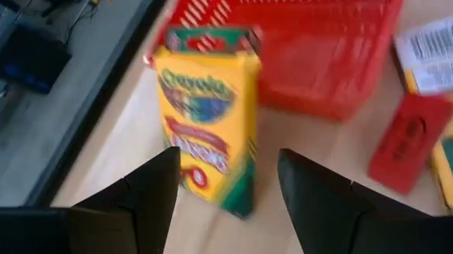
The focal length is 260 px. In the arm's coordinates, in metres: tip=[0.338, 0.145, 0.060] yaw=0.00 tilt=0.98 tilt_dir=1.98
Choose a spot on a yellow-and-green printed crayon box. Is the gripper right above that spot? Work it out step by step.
Yellow-and-green printed crayon box: at (210, 123)
Where the gripper would land: (278, 193)
Offset right in the picture: about -0.021 m
Offset up in the picture: about 0.032 m
Picture right, in the arm's axes = (cos(yaw), sin(yaw)) = (cos(0.00), sin(0.00)) = (1.000, 0.000)
Picture up, in the arm's axes = (-sin(yaw), cos(yaw)) = (0.000, 1.000)
Move = offset right * picture right + offset up * picture up = -0.021 * (1.000, 0.000) + 0.032 * (0.000, 1.000) = (-0.021, 0.032) m
Goal = tip + move = (0.338, 0.145) + (-0.021, 0.032) = (0.317, 0.177) m
Distance to move = sqrt((-0.021)^2 + 0.032^2) = 0.038 m
Lined up (within 0.02 m)? 0.038 >= 0.02, so no
